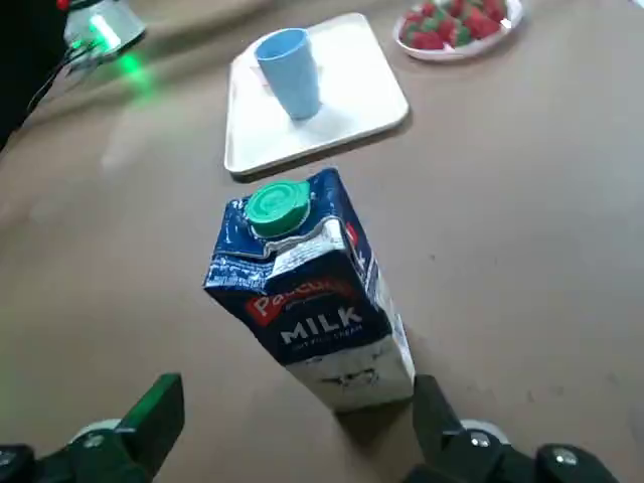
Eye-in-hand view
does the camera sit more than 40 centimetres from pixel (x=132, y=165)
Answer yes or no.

yes

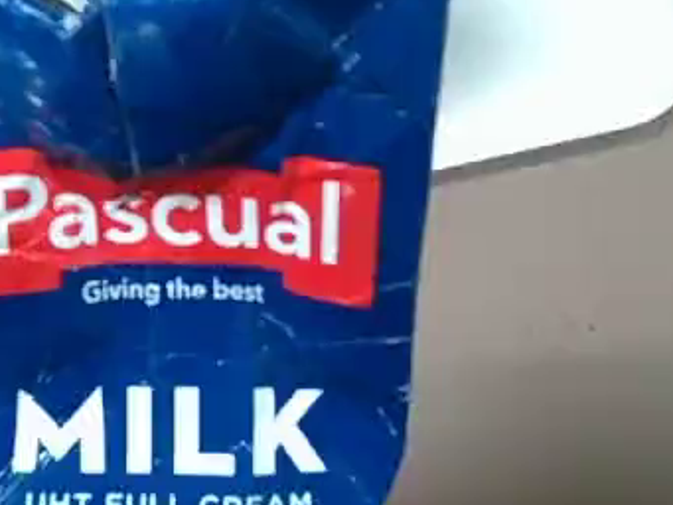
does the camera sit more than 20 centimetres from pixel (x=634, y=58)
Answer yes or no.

yes

